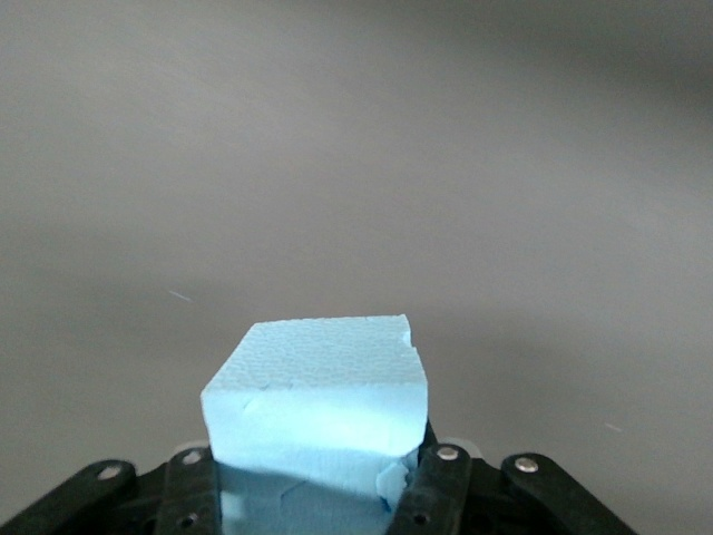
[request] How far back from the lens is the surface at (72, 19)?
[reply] 35.6cm
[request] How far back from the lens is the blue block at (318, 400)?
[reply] 11.0cm
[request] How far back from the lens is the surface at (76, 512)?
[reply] 9.3cm
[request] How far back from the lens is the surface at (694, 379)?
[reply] 38.9cm
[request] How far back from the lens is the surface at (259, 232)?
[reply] 38.0cm
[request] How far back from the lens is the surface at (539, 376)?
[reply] 39.3cm
